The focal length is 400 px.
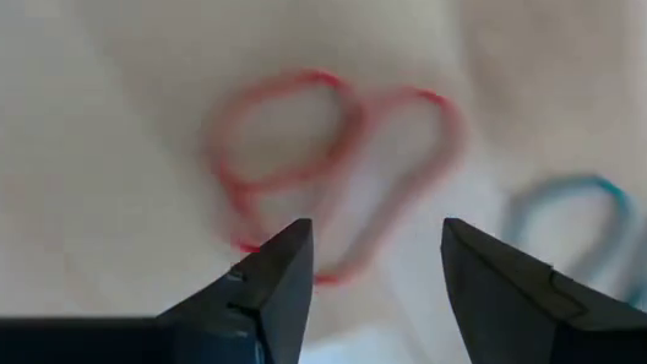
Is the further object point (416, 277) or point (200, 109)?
point (416, 277)

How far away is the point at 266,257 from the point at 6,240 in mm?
105

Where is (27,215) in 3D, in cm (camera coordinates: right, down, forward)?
(-9.4, 1.1, 12.9)

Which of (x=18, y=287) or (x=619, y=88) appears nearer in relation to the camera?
(x=619, y=88)

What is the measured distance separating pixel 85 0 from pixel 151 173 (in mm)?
50

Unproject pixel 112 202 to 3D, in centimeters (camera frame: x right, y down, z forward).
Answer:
(-6.6, 0.7, 12.7)

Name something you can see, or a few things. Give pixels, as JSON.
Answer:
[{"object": "red rubber band", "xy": [327, 168]}]

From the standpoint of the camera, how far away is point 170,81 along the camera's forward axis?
0.114 meters

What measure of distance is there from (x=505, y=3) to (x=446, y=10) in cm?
1.6

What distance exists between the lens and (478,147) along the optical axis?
0.121 meters

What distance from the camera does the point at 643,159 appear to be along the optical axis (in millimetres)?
122

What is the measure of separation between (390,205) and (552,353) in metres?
0.072

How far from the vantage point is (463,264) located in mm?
91

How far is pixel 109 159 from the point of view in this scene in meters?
0.122

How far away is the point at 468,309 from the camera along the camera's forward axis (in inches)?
3.52

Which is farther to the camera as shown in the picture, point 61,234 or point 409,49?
point 61,234

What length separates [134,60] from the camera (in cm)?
11.2

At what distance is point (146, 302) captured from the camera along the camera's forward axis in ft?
0.464
